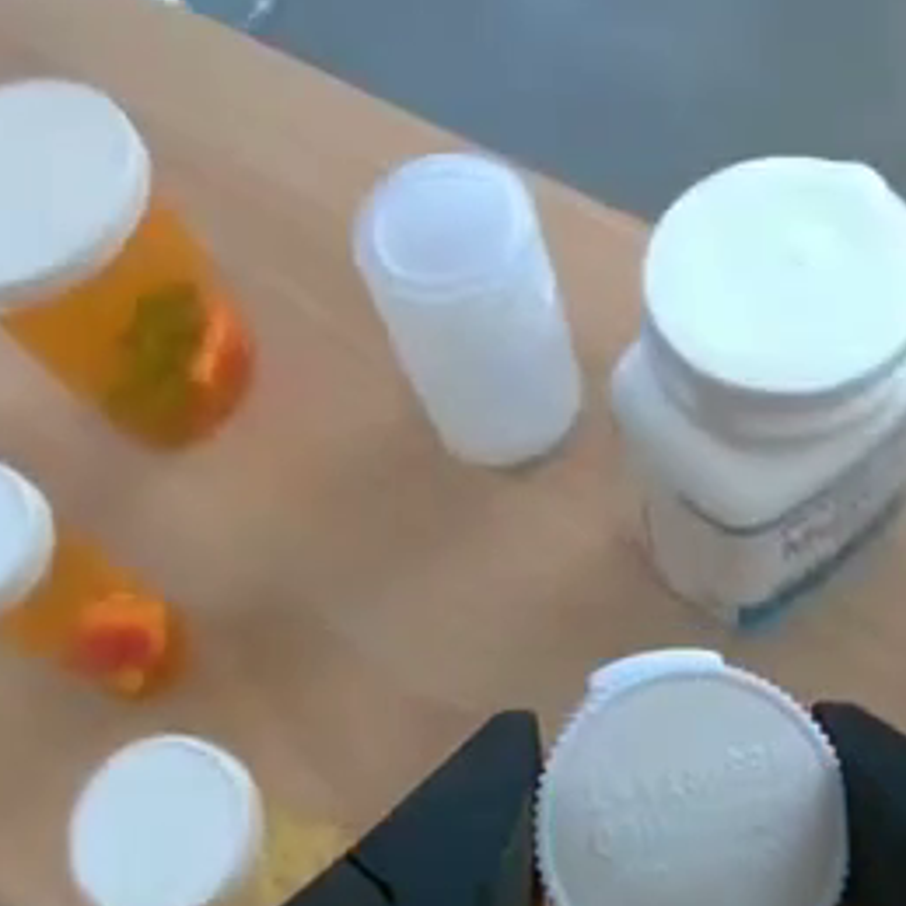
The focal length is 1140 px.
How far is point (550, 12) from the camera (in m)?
1.64
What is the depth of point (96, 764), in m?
0.23
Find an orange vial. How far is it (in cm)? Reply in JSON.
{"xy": [40, 229], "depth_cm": 19.6}
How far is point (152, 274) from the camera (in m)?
0.21
